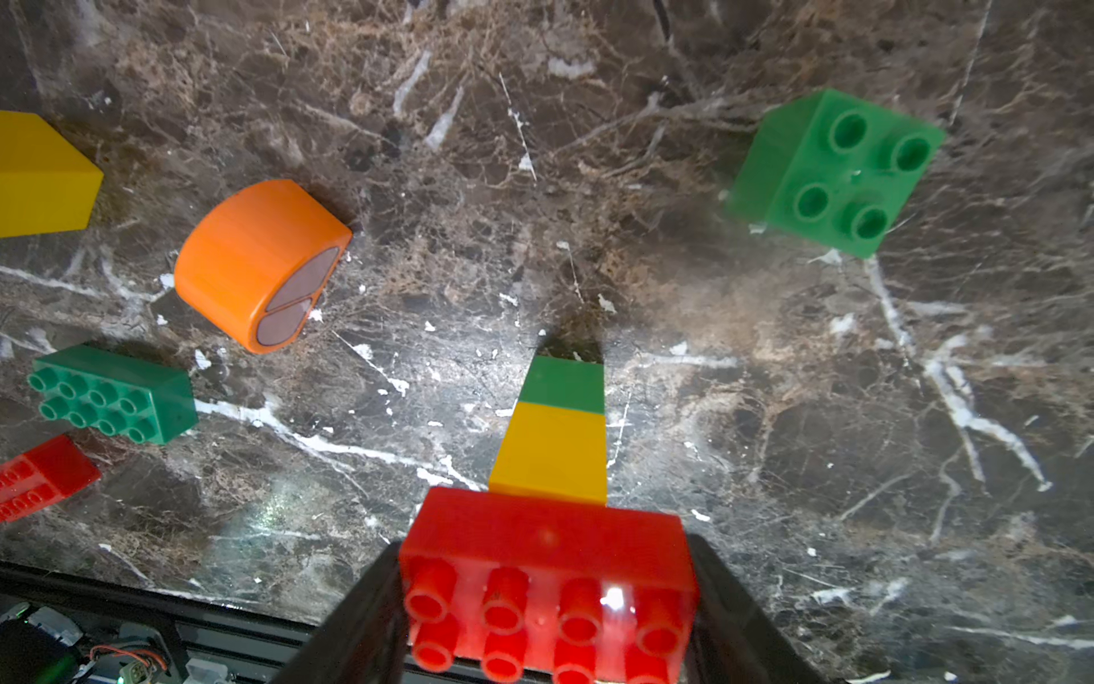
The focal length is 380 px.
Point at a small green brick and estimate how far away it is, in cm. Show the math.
Pixel: (564, 383)
Opposite edges: (526, 377), (603, 389)
Apparent span = √((603 - 526)² + (389 - 377)²) = 78 px
Actual span ≈ 3.1 cm
Distance = focal length · actual span / apparent span = 380 · 3.1 / 78 = 15.1 cm
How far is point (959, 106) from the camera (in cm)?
12.2
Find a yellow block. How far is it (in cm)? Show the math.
Pixel: (552, 457)
Opposite edges: (501, 446), (605, 458)
Apparent span = √((605 - 501)² + (458 - 446)²) = 105 px
Actual span ≈ 3.2 cm
Distance = focal length · actual span / apparent span = 380 · 3.2 / 105 = 11.6 cm
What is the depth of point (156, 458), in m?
0.23
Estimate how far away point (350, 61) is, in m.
0.14
